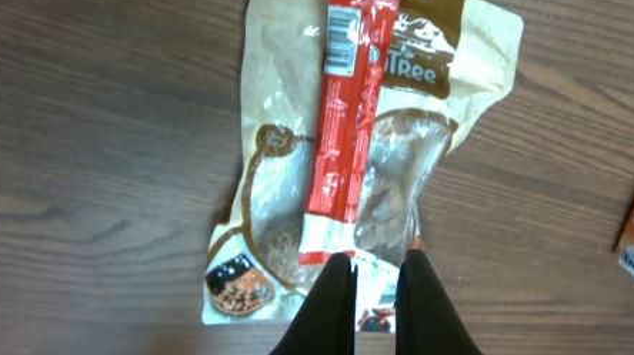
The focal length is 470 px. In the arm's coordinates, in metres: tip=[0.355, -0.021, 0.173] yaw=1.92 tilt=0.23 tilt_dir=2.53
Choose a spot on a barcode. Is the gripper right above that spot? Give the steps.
Barcode: at (341, 36)
Going straight down, the gripper lands at: (309, 80)
Gap right in the picture ~ 0.016 m
Gap up in the picture ~ 0.025 m
Picture right, in the arm's axes = (cos(yaw), sin(yaw)) = (cos(1.92), sin(1.92)) = (-0.342, 0.940)
Picture up, in the arm's axes = (-sin(yaw), cos(yaw)) = (-0.940, -0.342)
Move = gap right * picture right + gap up * picture up = 0.016 * (-0.342, 0.940) + 0.025 * (-0.940, -0.342) = (-0.029, 0.006) m
Target = tip + move = (0.355, -0.021) + (-0.029, 0.006) = (0.326, -0.015) m
Length of the move = sqrt((-0.029)**2 + 0.006**2) = 0.030 m
Lined up (within 0.02 m)? 0.030 >= 0.02, so no
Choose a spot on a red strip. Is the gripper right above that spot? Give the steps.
Red strip: at (346, 119)
Going straight down, the gripper lands at: (309, 80)
Gap right in the picture ~ 0.017 m
Gap up in the picture ~ -0.017 m
Picture right, in the arm's axes = (cos(yaw), sin(yaw)) = (cos(1.92), sin(1.92)) = (-0.342, 0.940)
Picture up, in the arm's axes = (-sin(yaw), cos(yaw)) = (-0.940, -0.342)
Move = gap right * picture right + gap up * picture up = 0.017 * (-0.342, 0.940) + (-0.017) * (-0.940, -0.342) = (0.010, 0.022) m
Target = tip + move = (0.355, -0.021) + (0.010, 0.022) = (0.365, 0.001) m
Length of the move = sqrt(0.010**2 + 0.022**2) = 0.024 m
Lined up (within 0.02 m)? 0.024 >= 0.02, so no
